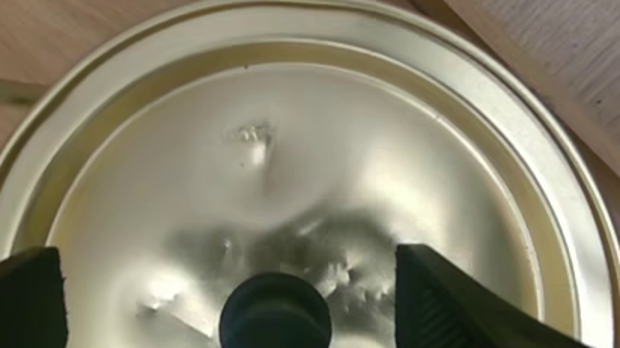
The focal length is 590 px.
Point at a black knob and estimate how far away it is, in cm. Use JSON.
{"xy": [274, 345], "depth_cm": 12.2}
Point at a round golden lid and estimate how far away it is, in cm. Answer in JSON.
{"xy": [310, 172], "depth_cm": 15.2}
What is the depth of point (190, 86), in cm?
15.7
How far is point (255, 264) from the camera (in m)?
0.150
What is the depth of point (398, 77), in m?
0.153
